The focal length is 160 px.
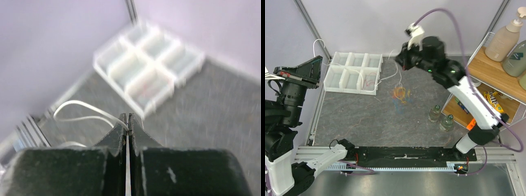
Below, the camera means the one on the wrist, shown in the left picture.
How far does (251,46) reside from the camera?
0.512m

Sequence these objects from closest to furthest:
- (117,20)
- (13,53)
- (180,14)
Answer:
(13,53) → (180,14) → (117,20)

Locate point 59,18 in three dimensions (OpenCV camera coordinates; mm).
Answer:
(-270, -307, 606)

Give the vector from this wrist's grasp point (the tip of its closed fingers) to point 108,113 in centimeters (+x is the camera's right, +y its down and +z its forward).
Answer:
(-8.3, 4.2, 50.9)

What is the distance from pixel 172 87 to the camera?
56.0 centimetres

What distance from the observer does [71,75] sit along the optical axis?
31.34 inches

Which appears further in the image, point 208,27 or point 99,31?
point 99,31

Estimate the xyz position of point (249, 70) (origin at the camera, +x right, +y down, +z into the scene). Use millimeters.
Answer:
(440, -102, 577)

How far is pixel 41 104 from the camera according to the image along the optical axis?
768mm

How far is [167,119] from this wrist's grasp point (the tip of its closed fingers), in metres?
0.462

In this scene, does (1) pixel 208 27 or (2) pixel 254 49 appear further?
(1) pixel 208 27

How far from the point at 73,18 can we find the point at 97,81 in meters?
0.277

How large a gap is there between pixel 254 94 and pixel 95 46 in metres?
0.700

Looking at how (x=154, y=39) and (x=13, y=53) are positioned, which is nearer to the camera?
(x=13, y=53)

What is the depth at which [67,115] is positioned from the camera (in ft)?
2.314

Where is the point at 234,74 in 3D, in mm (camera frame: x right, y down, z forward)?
(396, -90, 596)

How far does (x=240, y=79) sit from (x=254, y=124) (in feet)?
0.560

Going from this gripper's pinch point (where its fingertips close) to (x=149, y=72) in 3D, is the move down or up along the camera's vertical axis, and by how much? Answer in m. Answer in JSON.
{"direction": "up", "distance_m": 0.117}

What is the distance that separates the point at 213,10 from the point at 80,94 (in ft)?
2.011

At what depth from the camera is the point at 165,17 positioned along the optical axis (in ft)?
2.271

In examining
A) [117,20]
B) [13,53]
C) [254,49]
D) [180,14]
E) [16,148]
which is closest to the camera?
[254,49]

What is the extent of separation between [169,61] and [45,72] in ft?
1.760

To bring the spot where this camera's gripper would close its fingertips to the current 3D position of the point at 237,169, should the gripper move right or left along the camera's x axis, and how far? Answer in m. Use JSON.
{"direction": "right", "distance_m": 0.023}

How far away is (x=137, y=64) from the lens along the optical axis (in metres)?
0.726

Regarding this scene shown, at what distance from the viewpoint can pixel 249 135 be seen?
0.496 metres

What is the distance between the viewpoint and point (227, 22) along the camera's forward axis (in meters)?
0.509

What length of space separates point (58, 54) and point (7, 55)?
18.0 centimetres
